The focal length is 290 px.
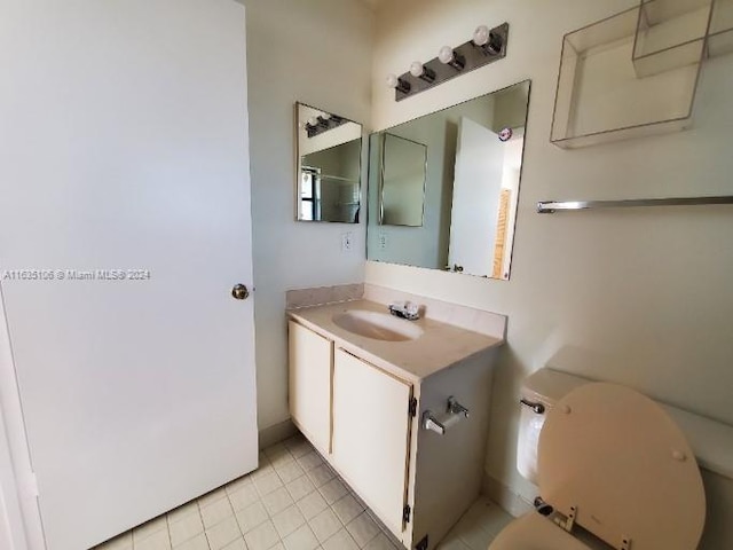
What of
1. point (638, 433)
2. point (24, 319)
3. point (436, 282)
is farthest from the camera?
point (436, 282)

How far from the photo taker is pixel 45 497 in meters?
1.04

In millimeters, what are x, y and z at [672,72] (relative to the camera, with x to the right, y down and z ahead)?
(914, -603, 864)

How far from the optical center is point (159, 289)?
1156mm

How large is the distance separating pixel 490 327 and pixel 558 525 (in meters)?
0.68

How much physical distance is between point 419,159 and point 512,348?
1107mm

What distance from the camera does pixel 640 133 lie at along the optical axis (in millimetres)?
924

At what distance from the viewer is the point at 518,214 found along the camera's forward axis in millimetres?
1219

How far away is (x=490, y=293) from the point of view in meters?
1.33

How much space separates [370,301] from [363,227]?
0.50 metres

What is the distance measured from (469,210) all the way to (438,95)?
0.61 meters

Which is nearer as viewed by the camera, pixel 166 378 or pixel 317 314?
pixel 166 378

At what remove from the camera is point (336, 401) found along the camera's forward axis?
52.4 inches

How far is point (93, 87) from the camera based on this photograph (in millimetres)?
969

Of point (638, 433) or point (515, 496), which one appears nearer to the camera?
point (638, 433)

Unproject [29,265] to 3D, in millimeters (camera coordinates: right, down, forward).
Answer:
(-1087, -31, 934)

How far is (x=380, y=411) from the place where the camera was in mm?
1100

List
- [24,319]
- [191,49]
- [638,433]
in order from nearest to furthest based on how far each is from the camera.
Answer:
1. [638,433]
2. [24,319]
3. [191,49]

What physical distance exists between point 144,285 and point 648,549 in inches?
70.2

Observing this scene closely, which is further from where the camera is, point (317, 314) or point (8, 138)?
point (317, 314)

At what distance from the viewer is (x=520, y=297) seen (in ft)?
4.04

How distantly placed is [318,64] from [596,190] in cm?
149

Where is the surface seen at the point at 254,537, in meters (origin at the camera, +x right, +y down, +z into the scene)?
(-0.46, 1.09, 1.20)
